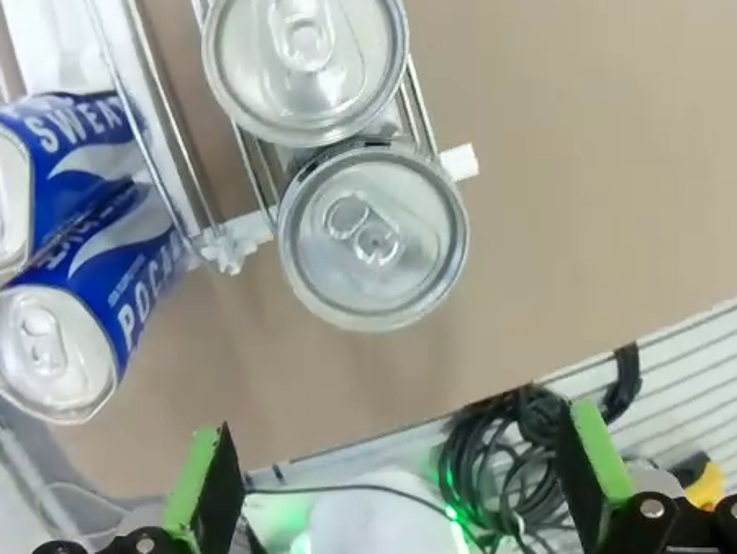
Q1. Would you say point (657, 299) is behind point (63, 66), depth-wise, from the camera's view? (Y/N)
A1. Y

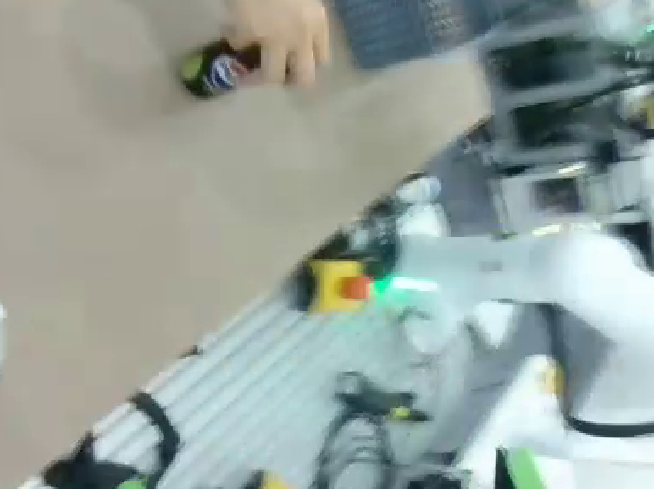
Q2. Would you say point (149, 175) is behind point (507, 144), depth-wise, from the camera's view? (Y/N)
A2. N

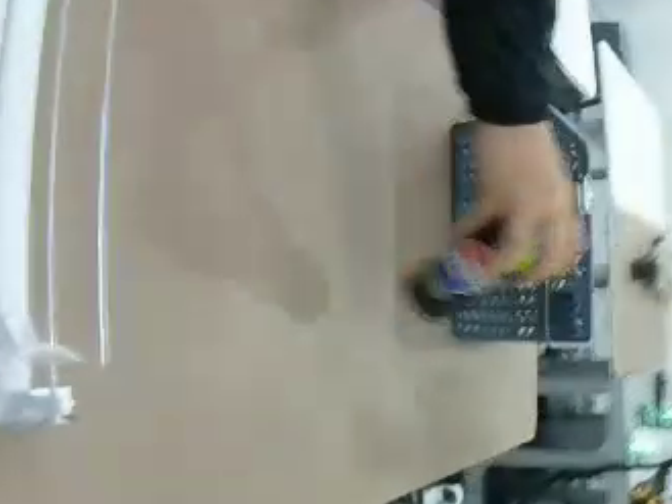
Q3. Would you say point (593, 447) is behind point (517, 431), depth-wise, from the camera's view? (Y/N)
A3. Y

